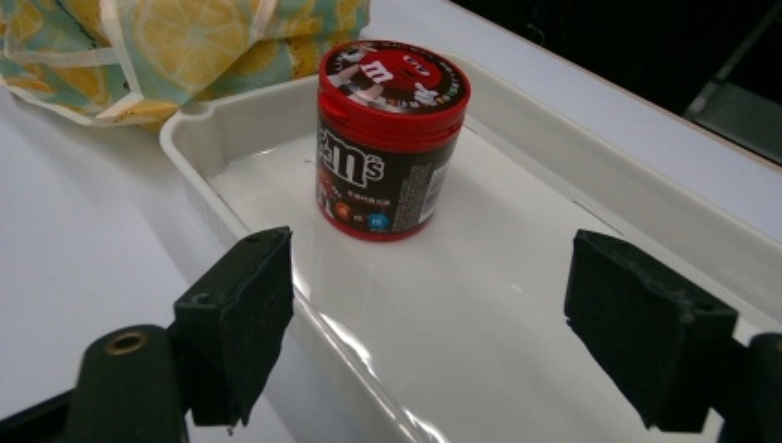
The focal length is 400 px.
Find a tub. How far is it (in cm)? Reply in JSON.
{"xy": [388, 139], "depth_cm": 15.5}
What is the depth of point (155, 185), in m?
0.21
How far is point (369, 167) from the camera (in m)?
0.17
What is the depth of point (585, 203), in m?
0.25
